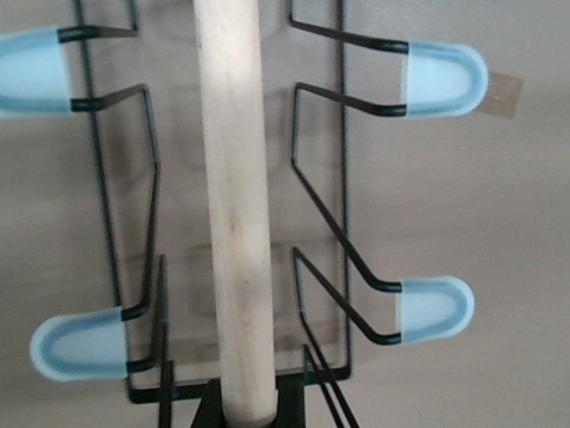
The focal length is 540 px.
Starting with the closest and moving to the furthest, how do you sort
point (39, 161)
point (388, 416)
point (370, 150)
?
point (39, 161), point (370, 150), point (388, 416)

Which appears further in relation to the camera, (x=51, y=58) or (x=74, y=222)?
(x=74, y=222)

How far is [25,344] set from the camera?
0.310 m

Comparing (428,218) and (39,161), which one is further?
(428,218)

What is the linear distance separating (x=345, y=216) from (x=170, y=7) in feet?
0.486

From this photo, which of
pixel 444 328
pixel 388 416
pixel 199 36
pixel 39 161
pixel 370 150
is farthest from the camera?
pixel 388 416

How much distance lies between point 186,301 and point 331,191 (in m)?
0.106

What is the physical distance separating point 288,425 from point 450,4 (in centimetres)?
24.4

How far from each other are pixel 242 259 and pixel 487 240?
252 millimetres

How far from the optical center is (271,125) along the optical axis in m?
0.293

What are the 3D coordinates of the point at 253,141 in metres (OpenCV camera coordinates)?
(-0.007, -0.016, 0.116)

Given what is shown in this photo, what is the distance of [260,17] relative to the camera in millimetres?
276

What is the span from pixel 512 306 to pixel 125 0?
296 mm

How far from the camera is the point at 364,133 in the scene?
0.302 meters

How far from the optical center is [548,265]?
345 millimetres

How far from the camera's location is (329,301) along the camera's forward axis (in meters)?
0.329

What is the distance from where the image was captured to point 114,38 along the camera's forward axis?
261 millimetres

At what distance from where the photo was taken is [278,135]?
11.63 inches

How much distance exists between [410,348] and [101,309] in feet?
0.635

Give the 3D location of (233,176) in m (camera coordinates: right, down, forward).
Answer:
(-0.011, -0.008, 0.117)

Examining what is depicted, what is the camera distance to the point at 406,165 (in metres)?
0.312

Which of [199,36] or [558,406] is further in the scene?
[558,406]

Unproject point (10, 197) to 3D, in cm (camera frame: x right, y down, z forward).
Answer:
(-14.6, -0.9, 28.5)
